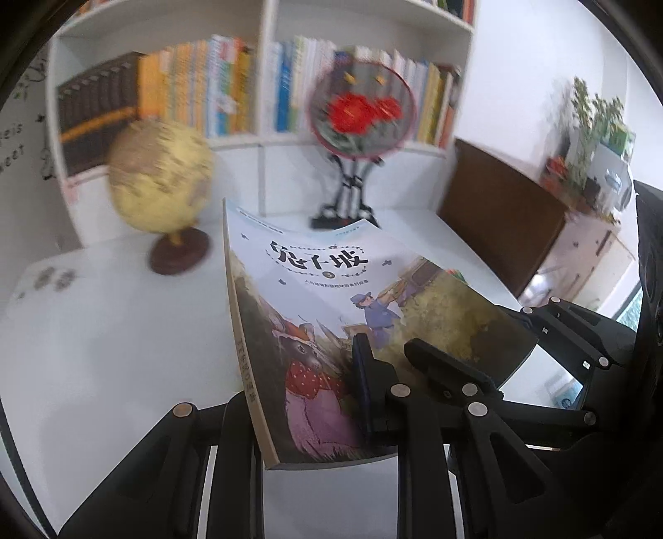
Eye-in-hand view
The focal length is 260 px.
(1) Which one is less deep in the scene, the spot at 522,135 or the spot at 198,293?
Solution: spot at 198,293
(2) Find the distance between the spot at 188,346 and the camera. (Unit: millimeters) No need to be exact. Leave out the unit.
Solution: 305
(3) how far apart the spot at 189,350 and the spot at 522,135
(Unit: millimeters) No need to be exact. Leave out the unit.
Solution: 1103
